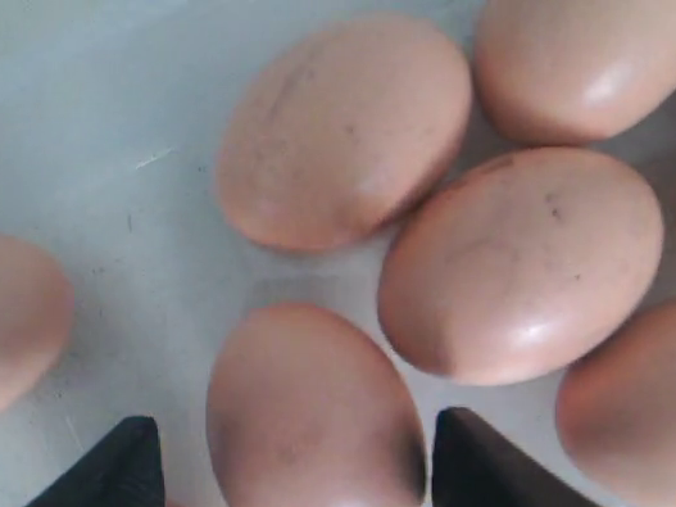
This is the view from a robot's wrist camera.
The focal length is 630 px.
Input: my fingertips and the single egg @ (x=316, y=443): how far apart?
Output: 0.014 m
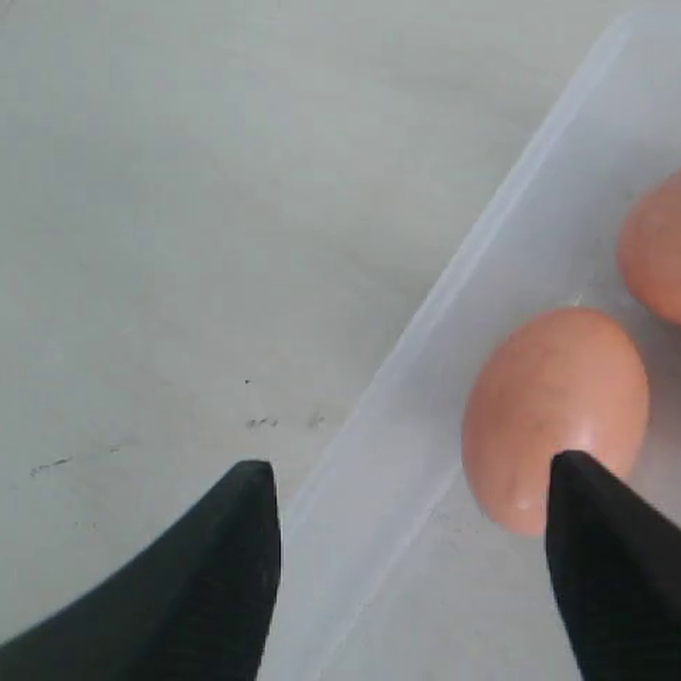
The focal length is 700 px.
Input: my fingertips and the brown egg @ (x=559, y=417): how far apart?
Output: 0.051 m
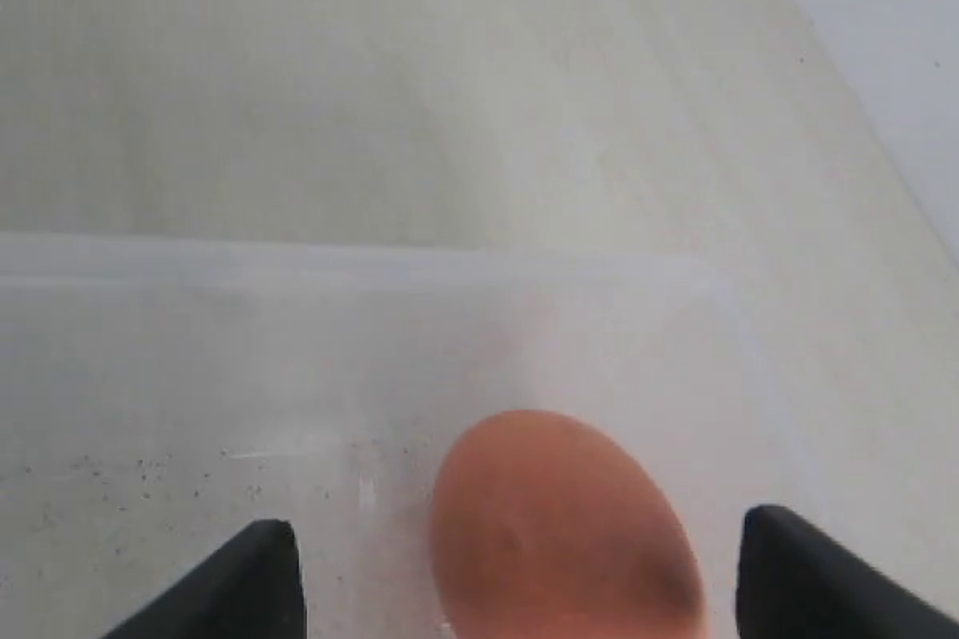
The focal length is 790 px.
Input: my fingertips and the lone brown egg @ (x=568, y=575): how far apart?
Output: 0.008 m
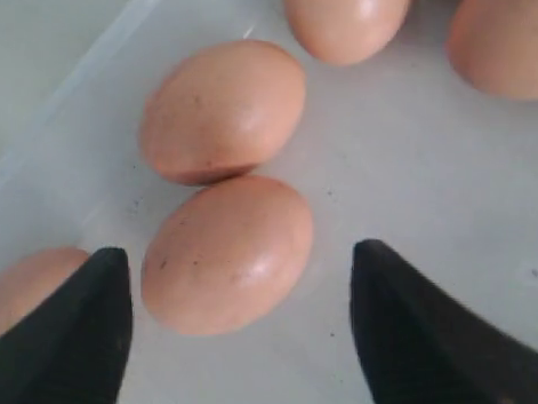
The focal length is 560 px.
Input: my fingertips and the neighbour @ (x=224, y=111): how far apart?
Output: 0.059 m
